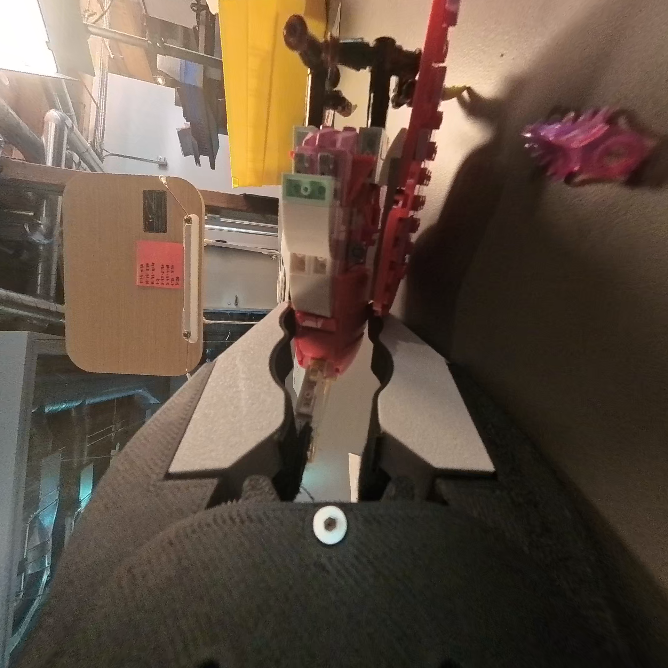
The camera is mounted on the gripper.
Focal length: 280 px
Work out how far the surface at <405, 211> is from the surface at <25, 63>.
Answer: 100.8 centimeters.
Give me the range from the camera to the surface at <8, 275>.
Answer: 274.8 centimeters.
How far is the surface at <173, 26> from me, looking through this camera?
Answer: 471.8 centimeters.
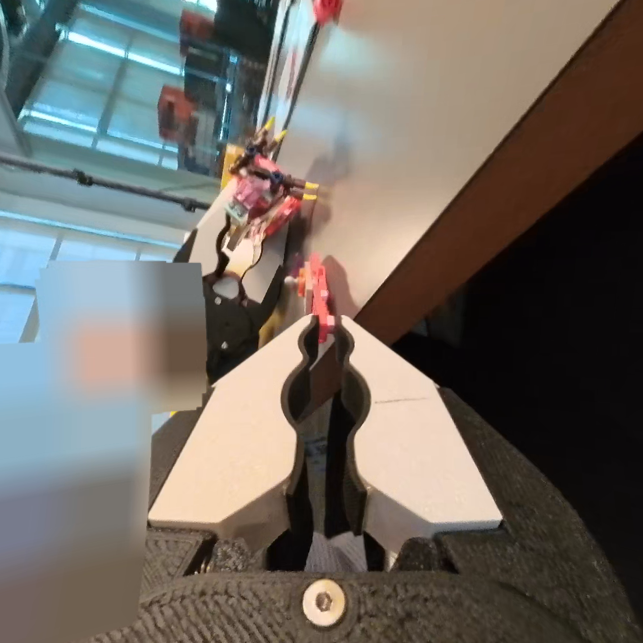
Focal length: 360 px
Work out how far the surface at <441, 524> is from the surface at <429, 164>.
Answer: 11.1 centimeters.
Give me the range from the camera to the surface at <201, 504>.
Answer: 6.5 centimeters.
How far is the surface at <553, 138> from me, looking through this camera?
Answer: 9.3 centimeters.
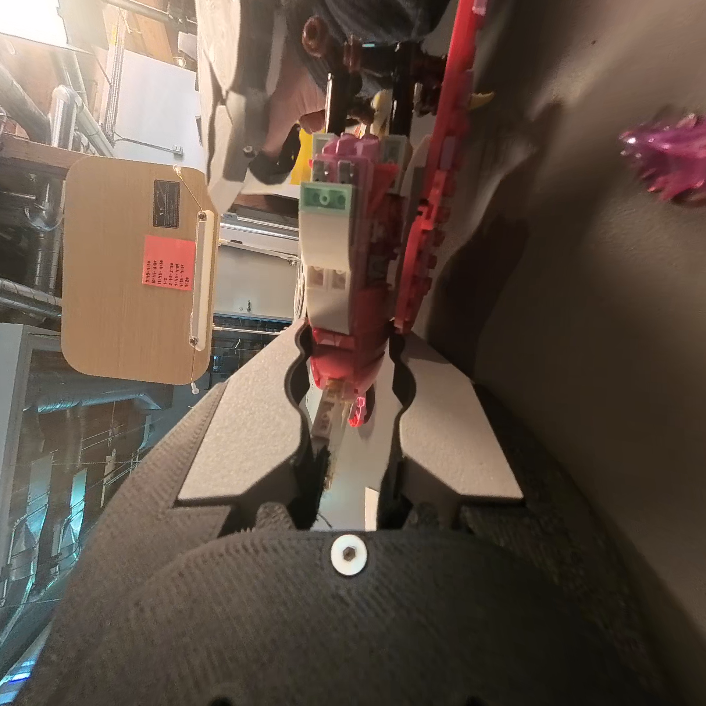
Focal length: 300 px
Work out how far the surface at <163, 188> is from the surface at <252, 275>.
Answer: 393.2 centimeters.
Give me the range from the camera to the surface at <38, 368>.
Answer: 303.2 centimeters.
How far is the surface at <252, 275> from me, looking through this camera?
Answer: 414.0 centimeters.
